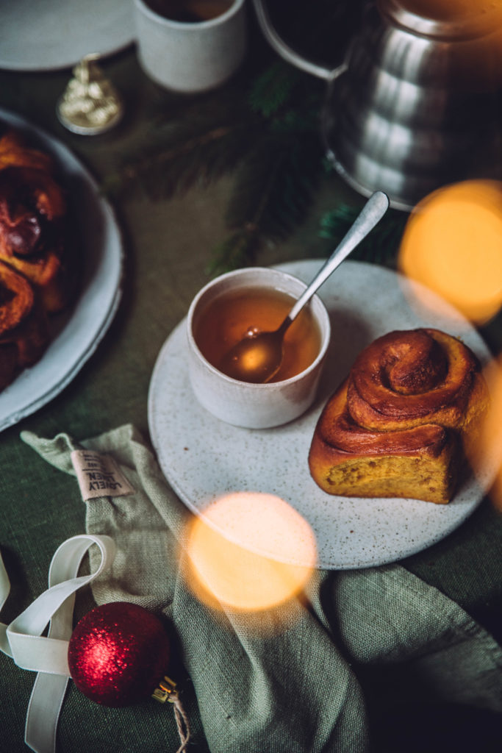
(1) Which is at less depth: the gold bell ornament at (90, 100) or the white speckled ceramic plate at (287, 447)?
(A) the white speckled ceramic plate (B) the gold bell ornament
Solution: A
(2) Which is at less depth: point (500, 259) or the small white ceramic bowl at (245, 393)?
(A) the small white ceramic bowl at (245, 393) (B) point (500, 259)
Solution: A
(3) Along the viewing direction, how far away is the red glitter ornament at (118, 654)?
(A) 48.9 cm (B) 71.7 cm
Solution: A
(4) Point (387, 355) and point (495, 184): which of them is farther from the lens?
(A) point (495, 184) (B) point (387, 355)
Solution: A
(5) Is the metal spoon less than 30 cm away from where the picture was taken?
(A) Yes (B) No
Solution: B
